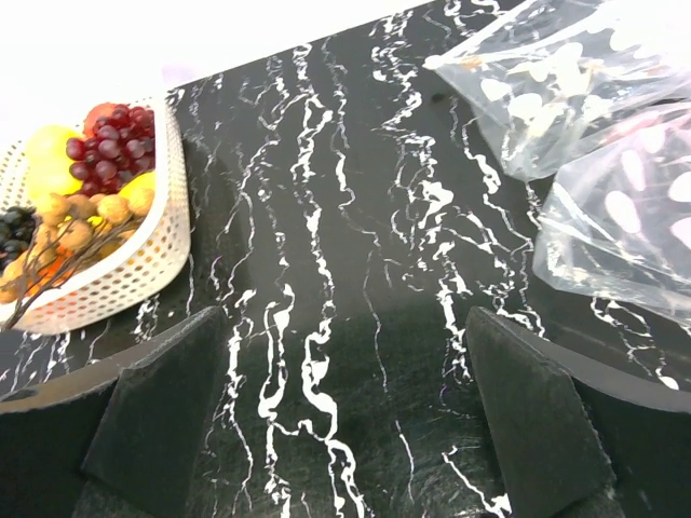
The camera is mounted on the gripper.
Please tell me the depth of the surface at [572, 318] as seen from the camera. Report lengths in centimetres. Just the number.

31.6

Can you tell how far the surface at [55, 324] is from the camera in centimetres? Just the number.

40.2

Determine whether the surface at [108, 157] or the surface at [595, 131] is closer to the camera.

surface at [595, 131]

